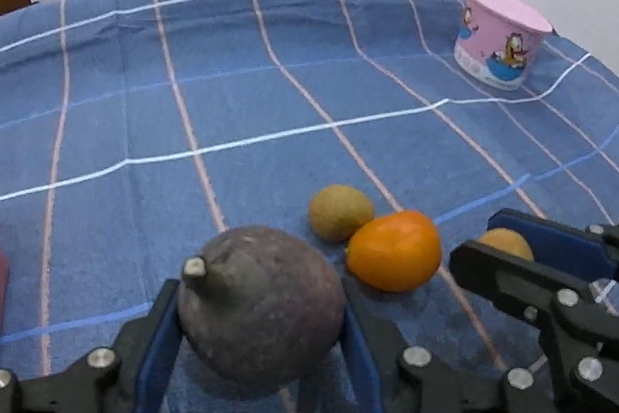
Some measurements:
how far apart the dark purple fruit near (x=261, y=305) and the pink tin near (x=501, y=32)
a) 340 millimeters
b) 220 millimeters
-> a
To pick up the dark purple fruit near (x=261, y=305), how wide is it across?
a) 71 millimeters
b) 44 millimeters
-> b
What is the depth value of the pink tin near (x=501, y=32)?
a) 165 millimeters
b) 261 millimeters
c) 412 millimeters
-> b
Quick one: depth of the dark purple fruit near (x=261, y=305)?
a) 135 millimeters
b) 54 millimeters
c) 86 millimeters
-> c
